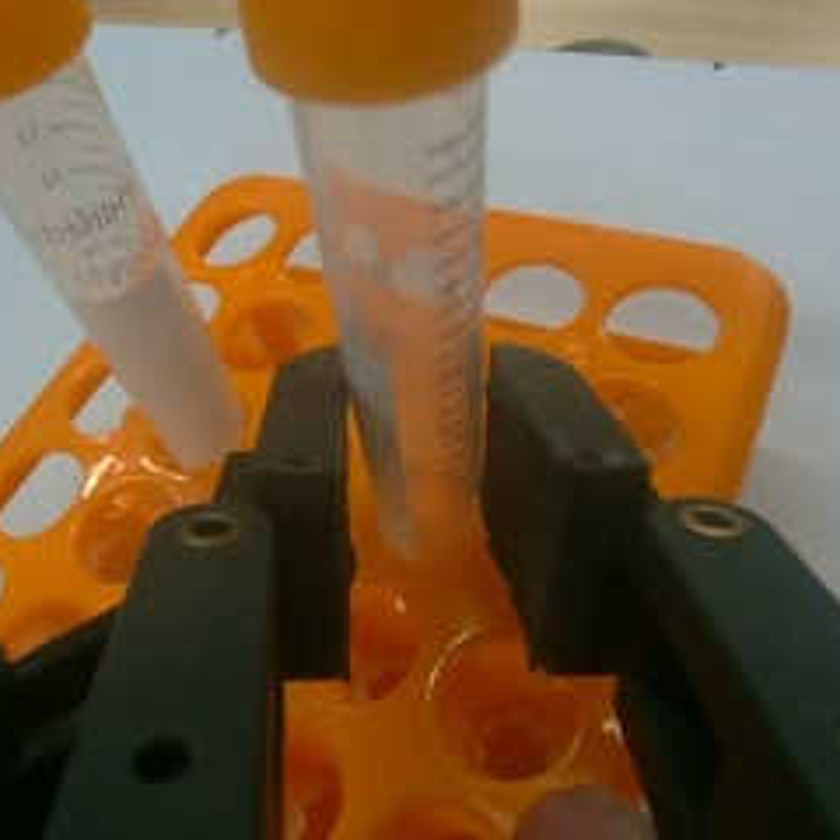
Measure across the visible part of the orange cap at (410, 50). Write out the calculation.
True size ≈ 1.7 cm
Edge pixels: (250, 50), (502, 50)
Size in pixels = 502 − 250 = 252 px
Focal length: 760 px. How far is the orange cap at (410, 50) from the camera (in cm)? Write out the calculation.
Depth = focal length × true size ÷ size in pixels = 760 × 1.7 ÷ 252 = 5.1 cm
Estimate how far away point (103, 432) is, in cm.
14.8
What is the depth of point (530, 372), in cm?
9.2
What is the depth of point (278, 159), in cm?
26.4
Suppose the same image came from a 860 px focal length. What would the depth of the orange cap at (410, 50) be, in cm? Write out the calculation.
Depth = focal length × true size ÷ size in pixels = 860 × 1.7 ÷ 252 = 5.8 cm
